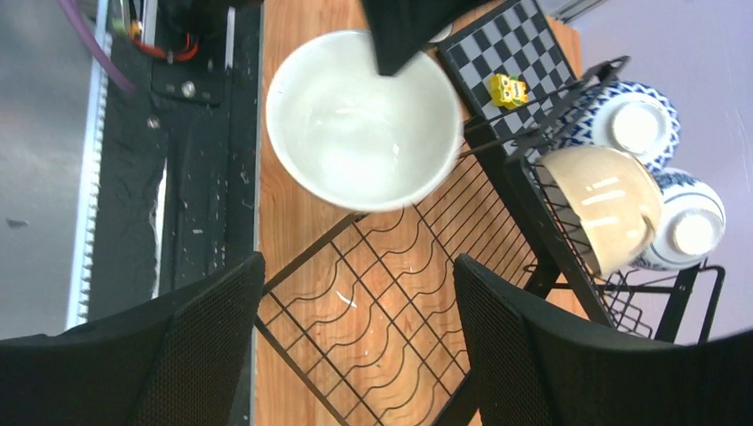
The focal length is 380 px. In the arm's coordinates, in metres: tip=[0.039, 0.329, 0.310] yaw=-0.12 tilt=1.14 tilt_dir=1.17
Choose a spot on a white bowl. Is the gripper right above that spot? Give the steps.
White bowl: at (364, 129)
Going straight down, the gripper lands at: (219, 276)
Error right in the image ≈ 0.056 m
Error up in the image ≈ 0.102 m
Image right, in the arm's axes = (cos(yaw), sin(yaw)) = (cos(-0.12), sin(-0.12)) = (0.993, -0.120)
Image up, in the arm's axes = (-sin(yaw), cos(yaw)) = (0.120, 0.993)
Move = error right · image right + error up · image up = 0.056 · (0.993, -0.120) + 0.102 · (0.120, 0.993) = (0.068, 0.095) m
Target = tip + move = (0.039, 0.329) + (0.068, 0.095) = (0.107, 0.424) m
Distance to move = √(0.068² + 0.095²) = 0.117 m
Lined up (within 0.02 m)? 0.117 ≥ 0.02, so no
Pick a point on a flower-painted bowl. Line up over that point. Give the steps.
Flower-painted bowl: at (693, 219)
Going straight down, the gripper lands at: (219, 276)
Error right in the image ≈ 0.388 m
Error up in the image ≈ 0.057 m
Image right, in the arm's axes = (cos(yaw), sin(yaw)) = (cos(-0.12), sin(-0.12)) = (0.993, -0.120)
Image up, in the arm's axes = (-sin(yaw), cos(yaw)) = (0.120, 0.993)
Move = error right · image right + error up · image up = 0.388 · (0.993, -0.120) + 0.057 · (0.120, 0.993) = (0.392, 0.010) m
Target = tip + move = (0.039, 0.329) + (0.392, 0.010) = (0.431, 0.339) m
Distance to move = √(0.392² + 0.010²) = 0.392 m
Lined up before moving (within 0.02 m)? 0.392 ≥ 0.02, so no
